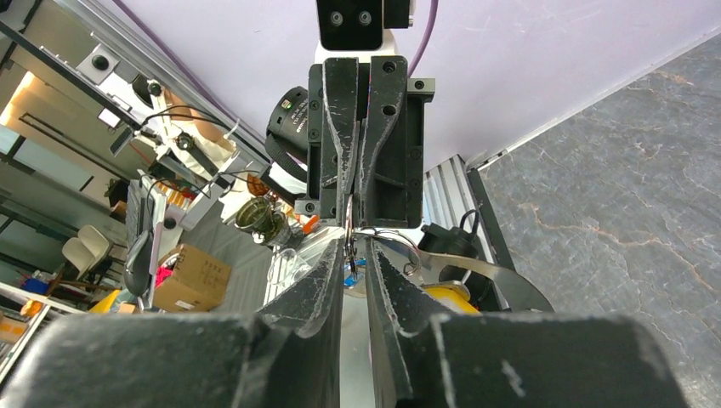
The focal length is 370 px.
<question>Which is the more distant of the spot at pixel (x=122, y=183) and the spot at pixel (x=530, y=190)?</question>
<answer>the spot at pixel (x=122, y=183)</answer>
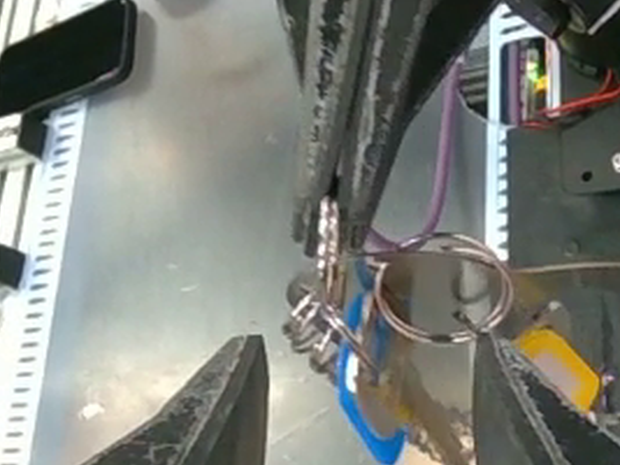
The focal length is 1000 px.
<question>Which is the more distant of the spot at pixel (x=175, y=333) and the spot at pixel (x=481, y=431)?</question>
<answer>the spot at pixel (x=175, y=333)</answer>
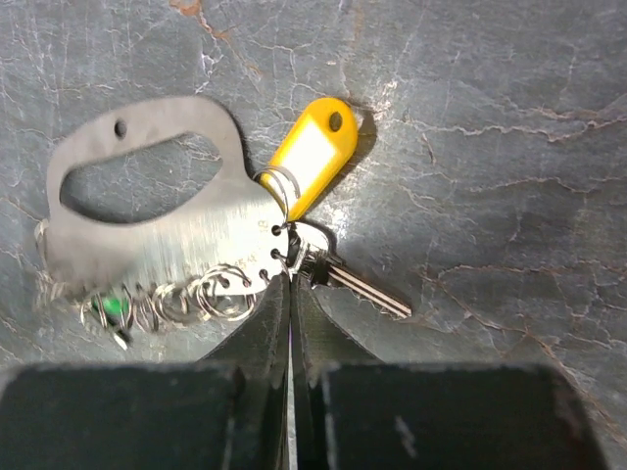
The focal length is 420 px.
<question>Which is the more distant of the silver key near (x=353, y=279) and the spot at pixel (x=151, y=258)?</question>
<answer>the spot at pixel (x=151, y=258)</answer>
